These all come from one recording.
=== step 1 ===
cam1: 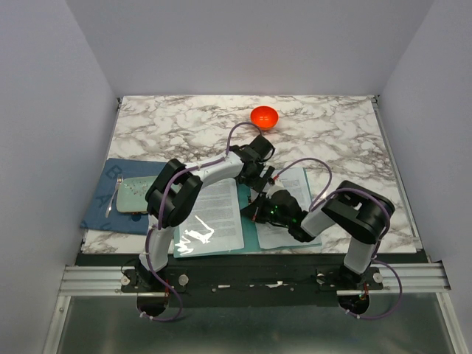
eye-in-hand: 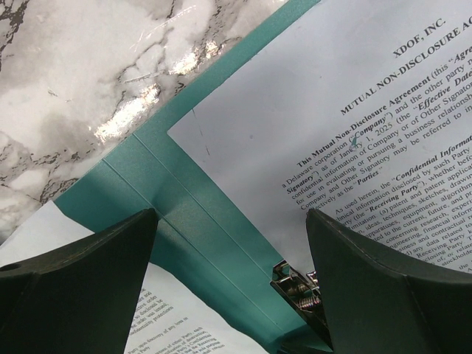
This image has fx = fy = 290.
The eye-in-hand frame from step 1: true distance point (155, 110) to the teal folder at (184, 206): 5.0 centimetres
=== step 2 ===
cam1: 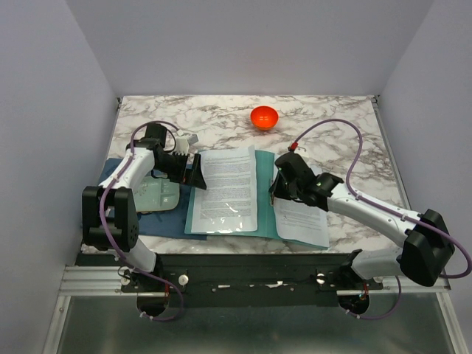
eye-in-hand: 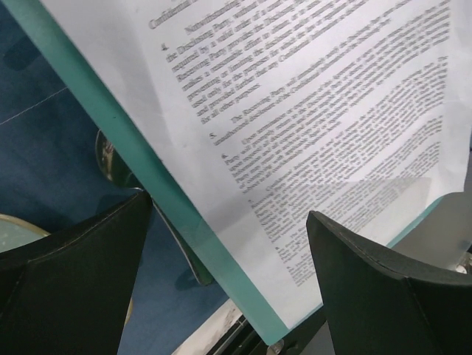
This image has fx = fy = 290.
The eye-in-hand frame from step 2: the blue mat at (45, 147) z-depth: 16.4 centimetres
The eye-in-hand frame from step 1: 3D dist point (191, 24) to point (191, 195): 7.8 centimetres
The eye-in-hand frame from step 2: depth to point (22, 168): 16.0 centimetres
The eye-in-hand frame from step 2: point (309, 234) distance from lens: 14.6 centimetres
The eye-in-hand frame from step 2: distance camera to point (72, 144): 17.2 centimetres
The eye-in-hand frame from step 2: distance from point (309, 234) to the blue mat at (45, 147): 15.5 centimetres
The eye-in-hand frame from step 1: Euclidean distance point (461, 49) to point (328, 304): 11.3 centimetres
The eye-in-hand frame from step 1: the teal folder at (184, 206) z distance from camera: 15.0 centimetres
